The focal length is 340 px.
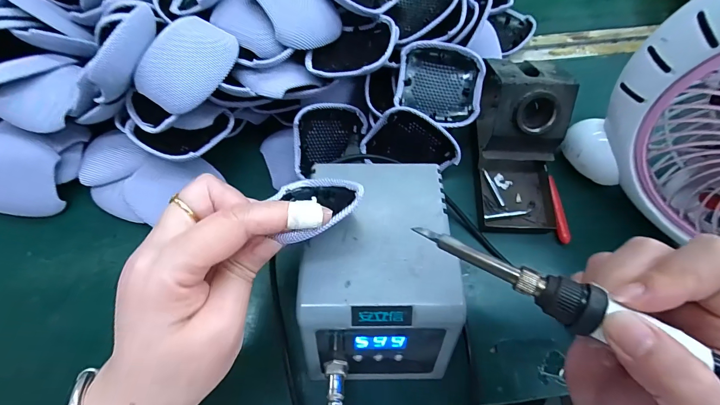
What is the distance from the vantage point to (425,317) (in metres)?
0.22

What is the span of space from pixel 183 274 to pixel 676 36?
349 millimetres

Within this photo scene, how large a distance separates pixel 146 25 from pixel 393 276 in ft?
0.94

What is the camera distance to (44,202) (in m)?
0.32

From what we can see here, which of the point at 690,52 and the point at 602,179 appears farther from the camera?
the point at 602,179

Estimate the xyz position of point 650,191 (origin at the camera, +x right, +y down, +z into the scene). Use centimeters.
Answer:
(26.2, -1.0, 30.5)

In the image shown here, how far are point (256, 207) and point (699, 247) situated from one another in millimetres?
200

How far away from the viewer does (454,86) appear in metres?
0.33

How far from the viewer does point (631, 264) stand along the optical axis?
6.35 inches

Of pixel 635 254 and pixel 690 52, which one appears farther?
pixel 690 52

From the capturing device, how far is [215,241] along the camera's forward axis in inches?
6.26

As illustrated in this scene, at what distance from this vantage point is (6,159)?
1.030 ft

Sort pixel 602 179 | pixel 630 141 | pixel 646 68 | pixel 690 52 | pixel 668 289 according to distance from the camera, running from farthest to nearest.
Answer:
pixel 602 179 > pixel 630 141 > pixel 646 68 > pixel 690 52 > pixel 668 289

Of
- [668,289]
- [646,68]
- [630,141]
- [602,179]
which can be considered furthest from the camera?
[602,179]

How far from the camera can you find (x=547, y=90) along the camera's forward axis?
289 mm

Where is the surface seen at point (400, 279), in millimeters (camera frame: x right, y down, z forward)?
(28, 53, 230)

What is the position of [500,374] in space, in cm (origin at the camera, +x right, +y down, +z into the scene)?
(12.2, 14.9, 29.3)

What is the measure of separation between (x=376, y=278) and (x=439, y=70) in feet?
0.71

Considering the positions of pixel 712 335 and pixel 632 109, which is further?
pixel 632 109

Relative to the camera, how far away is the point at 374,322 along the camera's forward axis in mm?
225

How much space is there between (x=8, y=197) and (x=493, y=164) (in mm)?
475

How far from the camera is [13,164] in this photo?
0.32m

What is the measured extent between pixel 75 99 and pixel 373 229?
289mm
